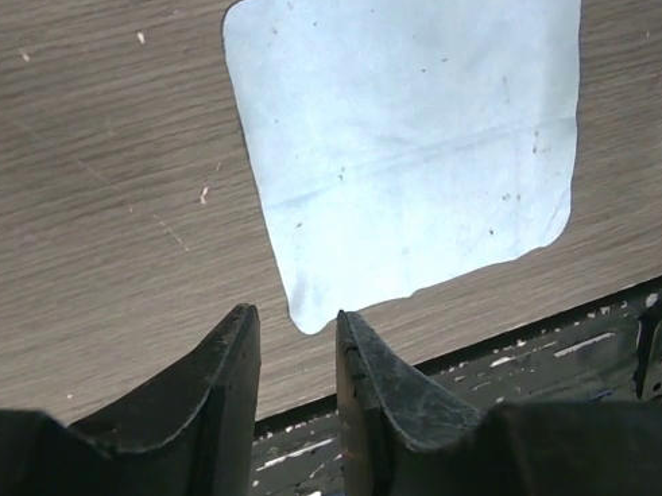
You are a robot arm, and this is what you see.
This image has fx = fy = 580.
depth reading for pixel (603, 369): 34.1 cm.
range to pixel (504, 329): 29.8 cm.
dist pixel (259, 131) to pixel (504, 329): 16.8 cm.
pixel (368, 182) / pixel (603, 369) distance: 20.3 cm.
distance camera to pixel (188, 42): 18.5 cm.
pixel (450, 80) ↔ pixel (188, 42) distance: 9.9 cm.
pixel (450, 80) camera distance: 22.4 cm.
